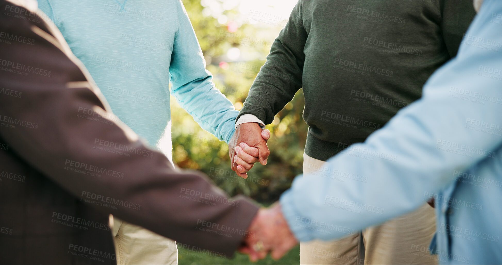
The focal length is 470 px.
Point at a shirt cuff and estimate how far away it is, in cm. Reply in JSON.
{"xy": [249, 119], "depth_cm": 147.0}
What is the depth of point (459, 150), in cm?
83.2
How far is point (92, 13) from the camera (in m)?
1.224
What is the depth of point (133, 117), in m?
1.260
